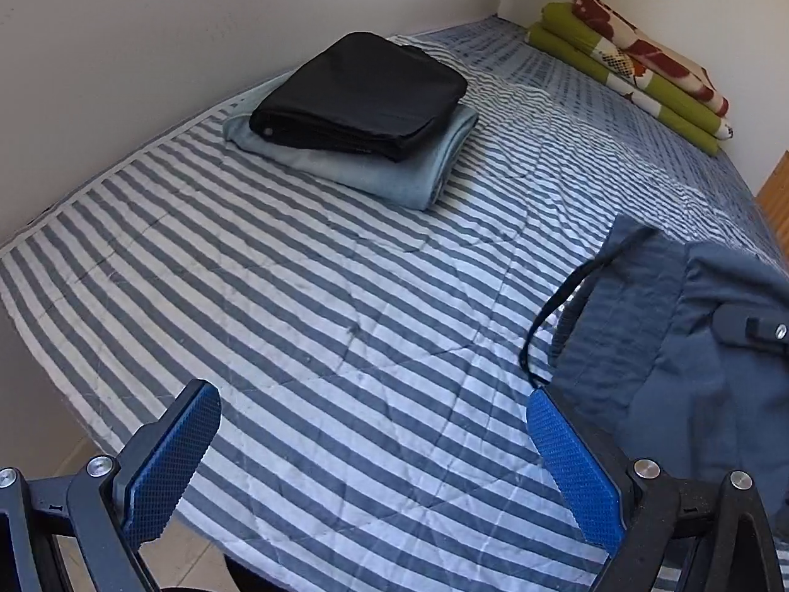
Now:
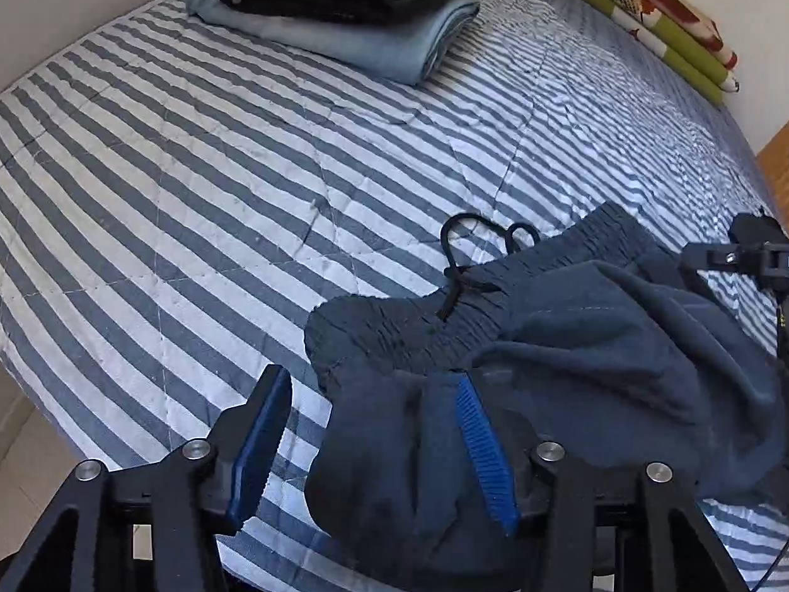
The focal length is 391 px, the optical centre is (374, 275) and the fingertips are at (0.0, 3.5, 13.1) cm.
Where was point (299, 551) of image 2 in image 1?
[348, 578]
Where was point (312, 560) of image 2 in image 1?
[357, 584]
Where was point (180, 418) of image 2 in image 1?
[259, 490]
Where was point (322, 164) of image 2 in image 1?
[353, 294]
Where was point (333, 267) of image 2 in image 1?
[366, 378]
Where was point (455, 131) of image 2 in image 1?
[459, 252]
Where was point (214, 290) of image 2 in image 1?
[278, 398]
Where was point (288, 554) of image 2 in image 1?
[340, 579]
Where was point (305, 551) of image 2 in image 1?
[352, 579]
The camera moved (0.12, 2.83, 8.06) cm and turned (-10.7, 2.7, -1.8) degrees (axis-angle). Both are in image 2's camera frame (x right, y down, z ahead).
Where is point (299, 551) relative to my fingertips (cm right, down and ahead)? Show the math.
Same point in image 1: (348, 578)
Lens distortion: too large to triangulate
Depth ≈ 14.1 cm
Right of the camera ≈ -3.3 cm
Down from the camera ≈ 12.4 cm
From the fingertips = (right, down, depth) − fingertips = (-3.3, 12.4, 14.1) − (0.0, 3.5, 13.1) = (-3.3, 8.9, 1.0) cm
Would the fingertips close on that exact spot? no
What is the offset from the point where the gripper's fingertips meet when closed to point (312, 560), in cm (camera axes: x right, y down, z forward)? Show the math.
Same point in image 1: (357, 584)
Lens distortion: too large to triangulate
Depth ≈ 14.0 cm
Right of the camera ≈ -2.8 cm
Down from the camera ≈ 12.8 cm
From the fingertips = (right, down, depth) − fingertips = (-2.8, 12.8, 14.0) − (0.0, 3.5, 13.1) = (-2.8, 9.3, 0.9) cm
Would the fingertips close on that exact spot? no
